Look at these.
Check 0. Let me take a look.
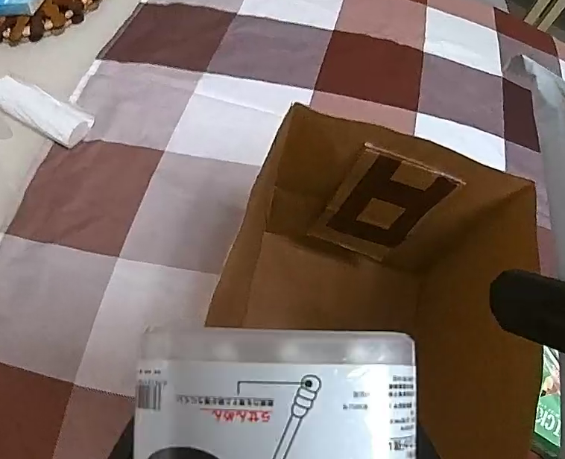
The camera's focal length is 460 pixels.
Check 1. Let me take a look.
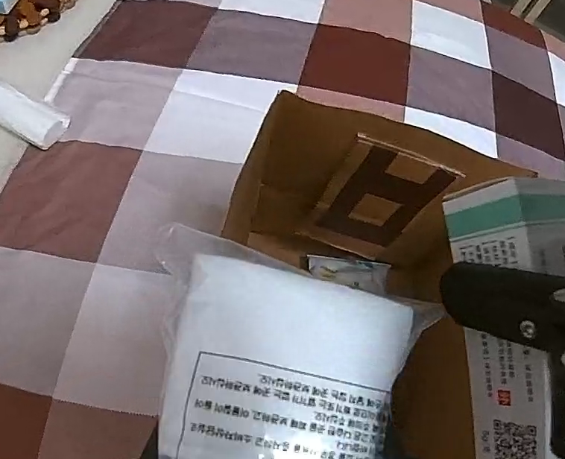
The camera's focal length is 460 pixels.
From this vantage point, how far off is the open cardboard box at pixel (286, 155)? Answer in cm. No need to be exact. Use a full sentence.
The depth of the open cardboard box at pixel (286, 155) is 25 centimetres.
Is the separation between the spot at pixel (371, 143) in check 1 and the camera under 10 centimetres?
no
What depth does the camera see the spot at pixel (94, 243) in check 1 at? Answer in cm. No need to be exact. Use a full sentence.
The camera depth at the spot at pixel (94, 243) in check 1 is 33 centimetres.
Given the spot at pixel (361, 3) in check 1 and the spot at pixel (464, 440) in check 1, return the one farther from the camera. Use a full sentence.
When the spot at pixel (361, 3) in check 1 and the spot at pixel (464, 440) in check 1 are compared by camera distance, the farther is the spot at pixel (361, 3) in check 1.
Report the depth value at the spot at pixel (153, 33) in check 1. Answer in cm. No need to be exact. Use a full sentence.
The depth of the spot at pixel (153, 33) in check 1 is 43 centimetres.
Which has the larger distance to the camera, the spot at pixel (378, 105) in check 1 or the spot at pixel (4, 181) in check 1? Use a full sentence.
Ranking the spot at pixel (378, 105) in check 1 and the spot at pixel (4, 181) in check 1 by depth, the farther comes out as the spot at pixel (378, 105) in check 1.
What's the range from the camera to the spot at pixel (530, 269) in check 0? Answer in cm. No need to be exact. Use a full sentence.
From the look of it, the spot at pixel (530, 269) in check 0 is 21 centimetres from the camera.
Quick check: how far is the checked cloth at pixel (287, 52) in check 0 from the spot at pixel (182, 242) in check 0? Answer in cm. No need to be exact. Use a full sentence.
From the checked cloth at pixel (287, 52) in check 0 to the spot at pixel (182, 242) in check 0 it is 24 centimetres.
